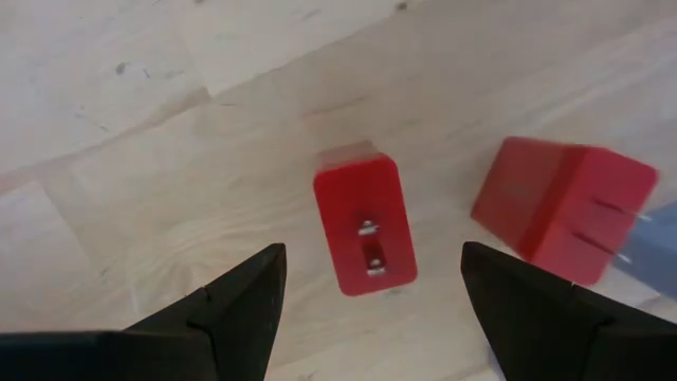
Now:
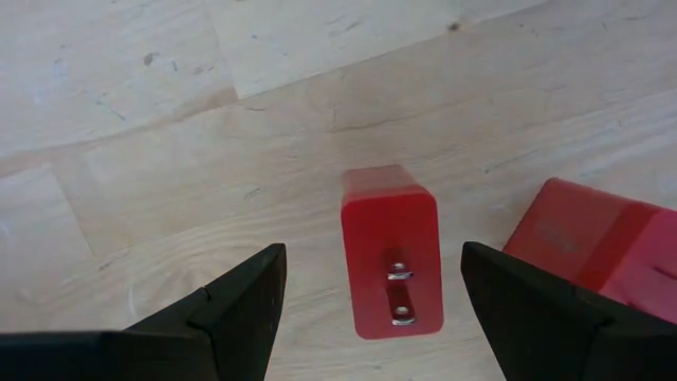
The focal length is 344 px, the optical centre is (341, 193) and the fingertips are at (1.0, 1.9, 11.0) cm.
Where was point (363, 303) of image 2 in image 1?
[342, 261]
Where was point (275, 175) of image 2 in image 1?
[255, 164]
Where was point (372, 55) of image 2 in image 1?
[330, 41]
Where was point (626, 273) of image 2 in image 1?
[570, 209]
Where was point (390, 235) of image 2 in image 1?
[359, 199]
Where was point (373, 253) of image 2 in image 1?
[346, 215]
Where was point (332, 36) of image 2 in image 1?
[291, 28]
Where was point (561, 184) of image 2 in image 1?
[515, 141]
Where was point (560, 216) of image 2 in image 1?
[515, 169]
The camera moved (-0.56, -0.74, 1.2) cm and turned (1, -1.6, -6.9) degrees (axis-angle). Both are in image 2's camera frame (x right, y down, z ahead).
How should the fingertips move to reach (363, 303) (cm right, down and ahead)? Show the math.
In image 1: (342, 261)
Lens distortion: small
Without the rotation = (342, 261) rotated by (-1, 1.6, 6.9) degrees = (343, 267)
Disparity in y = 267 - 303 = -36 px
Pixels from centre = 267 - 193 = 74 px
Depth = (focal length · move down - pixels from centre · move ahead) / disparity = (344 · (-0.74) - 74 · 1.2) / (-36) = (-254.56 - 88.8) / (-36) = -343.36 / (-36) = 9.5 cm
Right of the camera = (x - centre x) · depth / focal length = (363 - 341) · 9.5 / 344 = 0.6 cm
Down from the camera = (y - centre y) · depth / focal length = (303 - 193) · 9.5 / 344 = 3.0 cm
From the fingertips = (right, down, depth) - fingertips = (0.6, 3.0, 9.5) - (1.0, 1.9, 11.0) = (-0.4, 1.1, -1.5) cm
If I closed now, would that point be between the fingertips? yes
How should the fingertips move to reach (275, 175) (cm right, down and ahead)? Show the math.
In image 1: (255, 164)
Lens distortion: small
Without the rotation = (255, 164) rotated by (-1, 1.6, 6.9) degrees = (269, 161)
Disparity in y = 161 - 175 = -14 px
Pixels from centre = 161 - 193 = -32 px
Depth = (focal length · move down - pixels from centre · move ahead) / disparity = (344 · (-0.74) - (-32) · 1.2) / (-14) = (-254.56 - (-38.4)) / (-14) = -216.16 / (-14) = 15.4 cm
Right of the camera = (x - centre x) · depth / focal length = (275 - 341) · 15.4 / 344 = -3.0 cm
Down from the camera = (y - centre y) · depth / focal length = (175 - 193) · 15.4 / 344 = -0.8 cm
From the fingertips = (right, down, depth) - fingertips = (-3.0, -0.8, 15.4) - (1.0, 1.9, 11.0) = (-4.0, -2.7, 4.4) cm
If I closed now, would that point be between the fingertips? no
